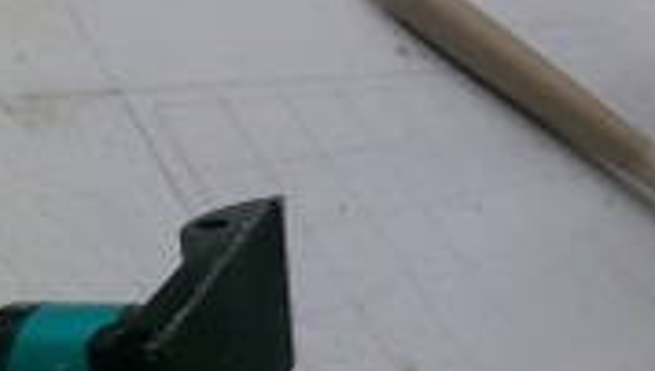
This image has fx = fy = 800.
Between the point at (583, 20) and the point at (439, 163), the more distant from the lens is the point at (583, 20).
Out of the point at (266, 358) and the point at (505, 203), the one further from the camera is the point at (505, 203).
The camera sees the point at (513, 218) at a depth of 23.5 centimeters.
